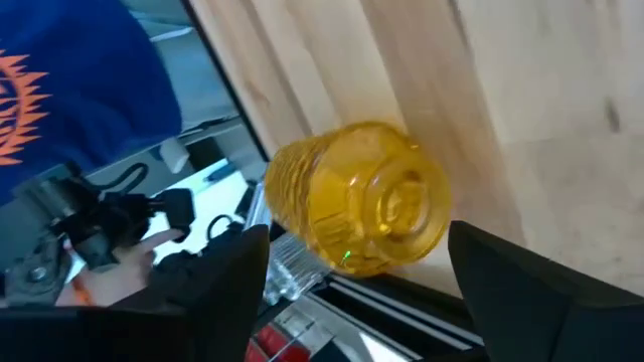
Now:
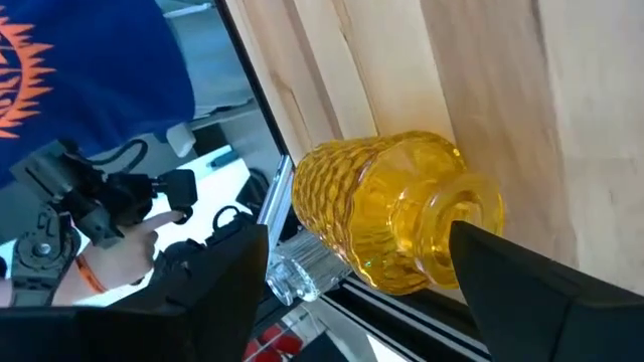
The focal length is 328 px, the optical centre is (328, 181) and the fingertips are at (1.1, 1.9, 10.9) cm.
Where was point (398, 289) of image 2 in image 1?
[360, 271]
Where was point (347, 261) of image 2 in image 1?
[313, 250]
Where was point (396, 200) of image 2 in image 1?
[350, 185]
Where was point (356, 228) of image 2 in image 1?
[317, 215]
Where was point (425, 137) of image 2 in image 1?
[374, 125]
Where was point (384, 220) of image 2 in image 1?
[341, 206]
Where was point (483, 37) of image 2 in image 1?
[419, 40]
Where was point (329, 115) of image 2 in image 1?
[301, 120]
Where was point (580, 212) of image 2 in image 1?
[519, 192]
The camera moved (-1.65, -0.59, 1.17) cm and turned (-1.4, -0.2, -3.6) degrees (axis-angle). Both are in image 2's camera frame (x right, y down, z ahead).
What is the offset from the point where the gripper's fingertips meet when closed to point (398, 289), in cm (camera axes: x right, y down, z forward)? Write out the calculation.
In image 1: (360, 271)
Lens distortion: small
Without the rotation = (360, 271) rotated by (1.4, 0.2, 3.6) degrees = (356, 264)
Shift in x = 356 − 398 = -42 px
Pixels from centre = 356 − 328 = 28 px
Depth = (focal length × move right − pixels from centre × move ahead) ÷ shift = (328 × (-1.65) − 28 × 1.17) ÷ (-42) = (-541.2 − 32.76) ÷ (-42) = -573.96 ÷ (-42) = 13.7 cm
Right of the camera = (x − centre x) × depth ÷ focal length = (398 − 328) × 13.7 ÷ 328 = 2.9 cm
Down from the camera = (y − centre y) × depth ÷ focal length = (289 − 181) × 13.7 ÷ 328 = 4.5 cm
From the fingertips = (right, down, depth) − fingertips = (2.9, 4.5, 13.7) − (1.1, 1.9, 10.9) = (1.8, 2.6, 2.8) cm
Would the fingertips close on that exact spot? no
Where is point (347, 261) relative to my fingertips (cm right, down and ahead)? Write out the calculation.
In image 1: (313, 250)
Lens distortion: small
Without the rotation = (313, 250) rotated by (1.4, 0.2, 3.6) degrees = (310, 241)
Shift in x = 310 − 347 = -37 px
Pixels from centre = 310 − 328 = -18 px
Depth = (focal length × move right − pixels from centre × move ahead) ÷ shift = (328 × (-1.65) − (-18) × 1.17) ÷ (-37) = (-541.2 − (-21.06)) ÷ (-37) = -520.14 ÷ (-37) = 14.1 cm
Right of the camera = (x − centre x) × depth ÷ focal length = (347 − 328) × 14.1 ÷ 328 = 0.8 cm
Down from the camera = (y − centre y) × depth ÷ focal length = (261 − 181) × 14.1 ÷ 328 = 3.4 cm
From the fingertips = (right, down, depth) − fingertips = (0.8, 3.4, 14.1) − (1.1, 1.9, 10.9) = (-0.3, 1.5, 3.2) cm
Would the fingertips close on that exact spot? no
